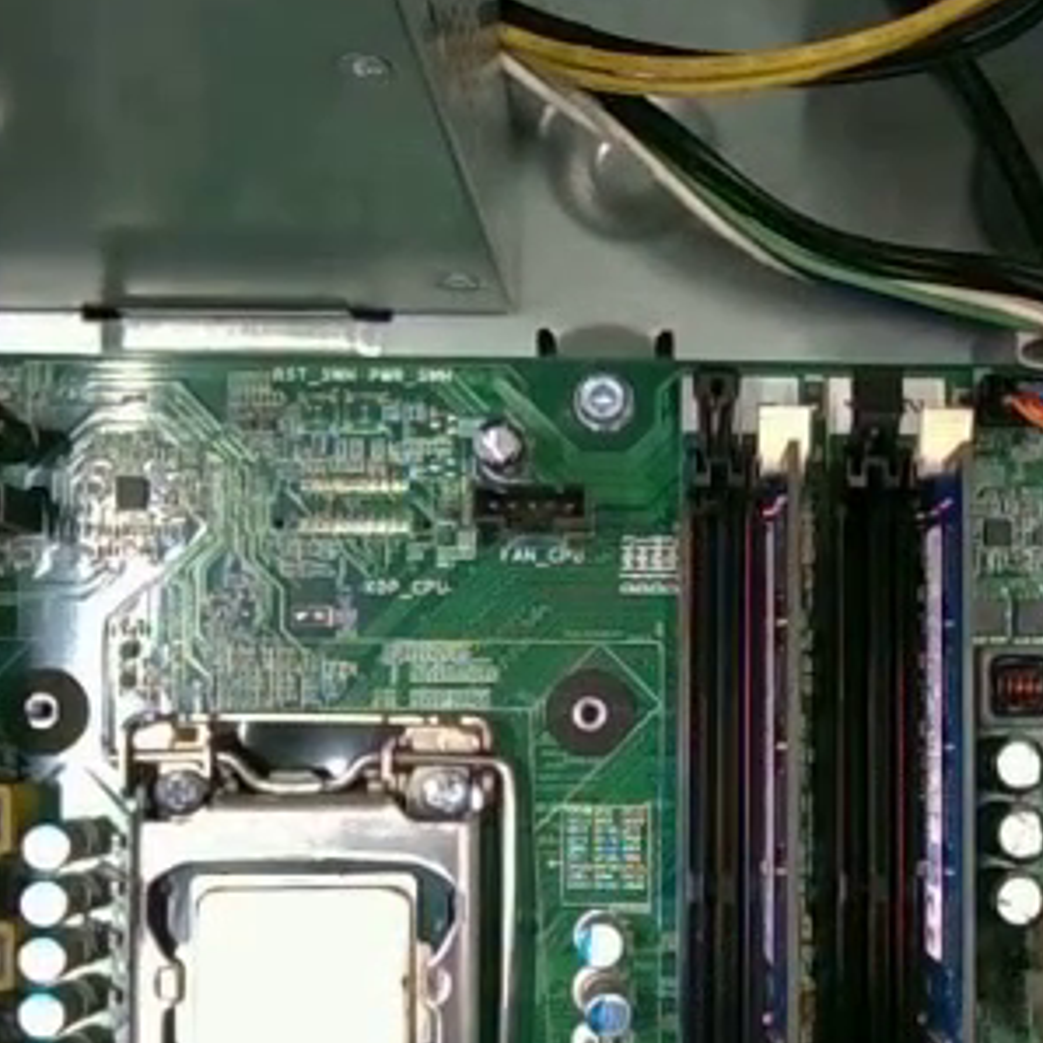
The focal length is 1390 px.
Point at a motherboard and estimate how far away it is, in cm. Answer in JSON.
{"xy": [250, 855], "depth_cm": 18.7}
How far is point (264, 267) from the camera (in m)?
0.186
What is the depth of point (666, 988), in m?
0.193
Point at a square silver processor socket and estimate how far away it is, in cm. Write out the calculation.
Location: (302, 967)
Edge pixels: (187, 997), (418, 997)
Apparent size = 418 − 187 = 231 px
True size ≈ 3.1 cm
Depth = focal length × true size / apparent size = 1390 × 3.1 / 231 = 18.7 cm
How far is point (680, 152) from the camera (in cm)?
18.6
